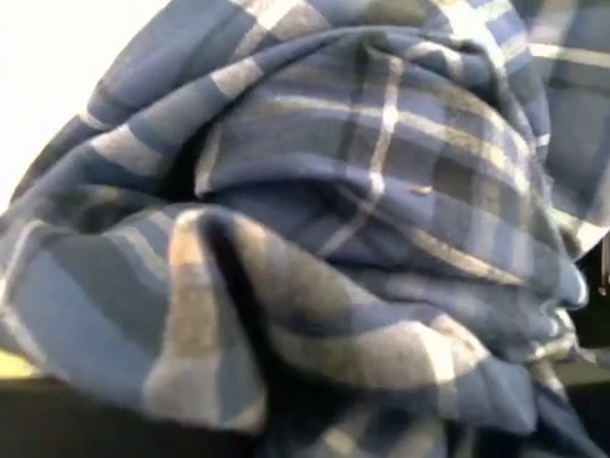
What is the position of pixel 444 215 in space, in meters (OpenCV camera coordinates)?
(0.022, -0.002, 0.064)

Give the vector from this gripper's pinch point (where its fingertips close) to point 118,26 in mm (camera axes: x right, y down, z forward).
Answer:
(-78, -87, 32)

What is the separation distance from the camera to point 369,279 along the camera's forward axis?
0.064 metres

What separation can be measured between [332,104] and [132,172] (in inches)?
1.43

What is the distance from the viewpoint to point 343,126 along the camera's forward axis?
6.4 cm

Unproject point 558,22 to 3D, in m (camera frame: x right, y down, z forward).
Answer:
(0.045, -0.036, 0.070)

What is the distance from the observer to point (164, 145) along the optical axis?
0.071 meters

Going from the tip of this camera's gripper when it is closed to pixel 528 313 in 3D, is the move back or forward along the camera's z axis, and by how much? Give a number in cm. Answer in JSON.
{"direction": "back", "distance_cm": 4.3}

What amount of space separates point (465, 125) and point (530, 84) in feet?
0.047

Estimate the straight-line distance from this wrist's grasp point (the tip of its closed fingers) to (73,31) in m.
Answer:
0.119

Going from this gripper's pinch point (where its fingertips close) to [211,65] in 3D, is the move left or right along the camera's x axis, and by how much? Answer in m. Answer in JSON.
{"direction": "left", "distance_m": 0.031}

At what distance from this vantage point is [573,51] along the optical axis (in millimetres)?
68

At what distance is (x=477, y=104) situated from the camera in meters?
0.064

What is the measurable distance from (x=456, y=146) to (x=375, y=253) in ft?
0.069

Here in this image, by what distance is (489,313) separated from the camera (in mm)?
63

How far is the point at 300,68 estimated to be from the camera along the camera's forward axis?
0.067 m

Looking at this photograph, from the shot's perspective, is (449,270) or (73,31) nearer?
(449,270)

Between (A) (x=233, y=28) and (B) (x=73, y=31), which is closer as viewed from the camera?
(A) (x=233, y=28)

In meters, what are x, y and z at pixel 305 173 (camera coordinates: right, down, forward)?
(0.000, -0.009, 0.064)

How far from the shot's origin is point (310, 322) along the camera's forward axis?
0.194 ft

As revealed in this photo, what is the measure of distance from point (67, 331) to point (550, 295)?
7.5cm

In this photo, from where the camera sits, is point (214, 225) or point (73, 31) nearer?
point (214, 225)

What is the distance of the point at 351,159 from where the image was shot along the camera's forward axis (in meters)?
0.064

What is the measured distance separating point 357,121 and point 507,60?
0.090 feet

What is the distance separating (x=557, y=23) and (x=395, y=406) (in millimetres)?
70
